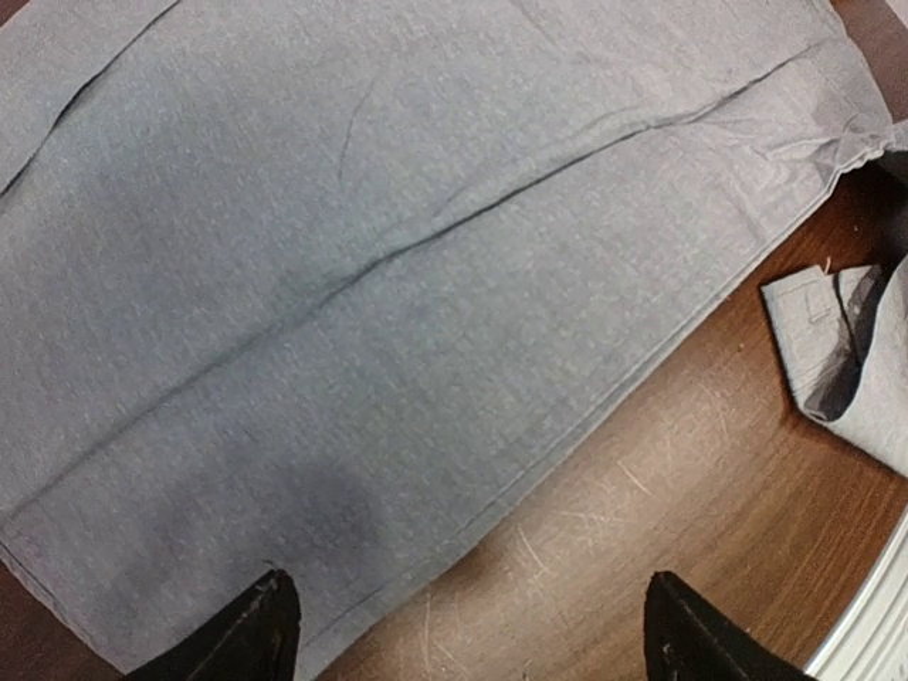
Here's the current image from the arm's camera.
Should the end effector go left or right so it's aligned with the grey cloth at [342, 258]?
left

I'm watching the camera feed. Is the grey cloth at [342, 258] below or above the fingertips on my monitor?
Above.

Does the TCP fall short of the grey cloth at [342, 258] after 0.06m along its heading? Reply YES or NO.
YES.

